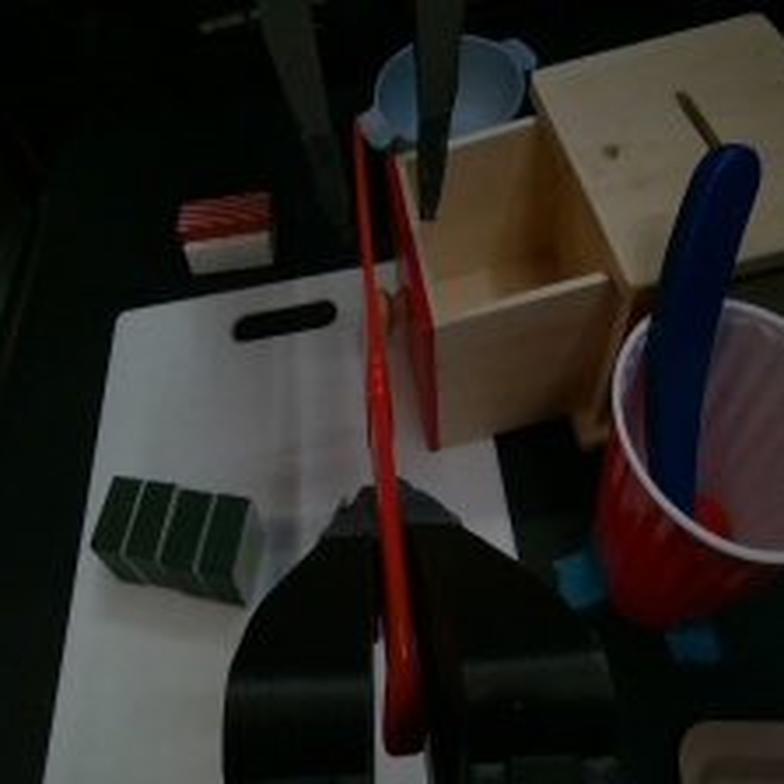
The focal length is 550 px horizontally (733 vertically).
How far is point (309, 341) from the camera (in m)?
0.414
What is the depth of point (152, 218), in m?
0.501
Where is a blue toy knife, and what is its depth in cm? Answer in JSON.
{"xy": [698, 267], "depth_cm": 22.4}
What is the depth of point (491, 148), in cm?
34.8
